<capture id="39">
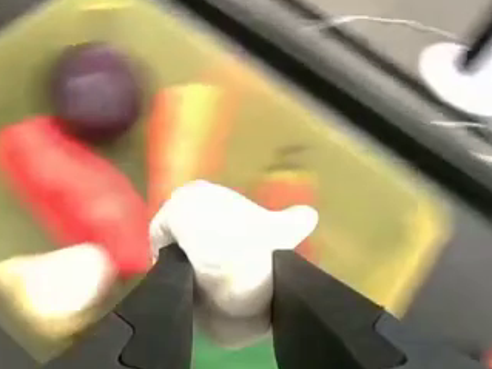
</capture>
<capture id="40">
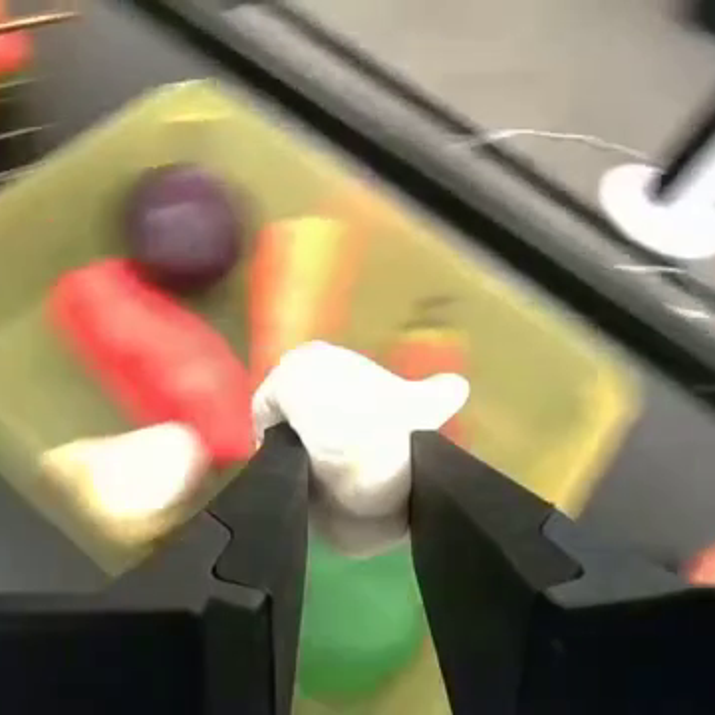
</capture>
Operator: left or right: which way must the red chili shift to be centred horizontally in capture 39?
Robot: Right
